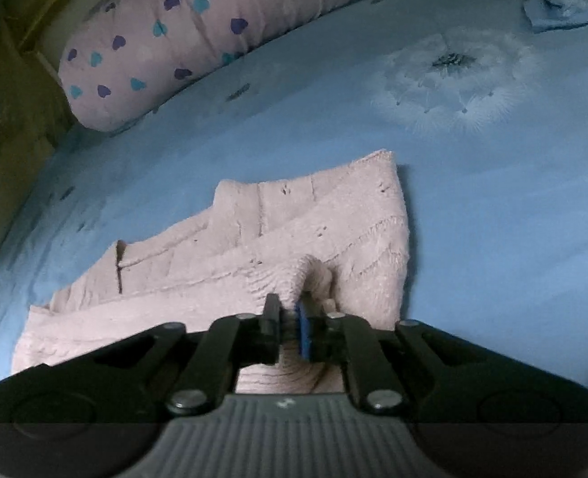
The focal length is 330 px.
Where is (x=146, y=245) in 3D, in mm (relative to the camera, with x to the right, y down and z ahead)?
(-147, 8, 311)

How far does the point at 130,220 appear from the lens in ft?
1.291

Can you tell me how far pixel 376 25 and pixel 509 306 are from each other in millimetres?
463

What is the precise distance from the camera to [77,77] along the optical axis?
2.217ft

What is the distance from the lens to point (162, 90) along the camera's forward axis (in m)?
0.723

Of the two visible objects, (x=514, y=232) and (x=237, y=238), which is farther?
(x=237, y=238)

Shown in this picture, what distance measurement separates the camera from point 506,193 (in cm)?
15.6

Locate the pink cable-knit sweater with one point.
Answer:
(237, 260)

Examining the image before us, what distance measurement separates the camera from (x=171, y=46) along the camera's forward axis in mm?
626

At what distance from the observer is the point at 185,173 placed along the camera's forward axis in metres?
0.386

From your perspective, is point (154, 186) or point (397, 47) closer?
point (397, 47)

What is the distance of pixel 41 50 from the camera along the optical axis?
3.438 feet

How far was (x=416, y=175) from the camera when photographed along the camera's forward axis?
20.0 centimetres

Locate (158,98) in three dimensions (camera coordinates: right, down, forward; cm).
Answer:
(-34.7, -35.6, 74.6)

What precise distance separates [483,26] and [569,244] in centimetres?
30.0

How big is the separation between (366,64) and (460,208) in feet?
0.835

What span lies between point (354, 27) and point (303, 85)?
0.195 metres

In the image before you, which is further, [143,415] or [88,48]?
[88,48]
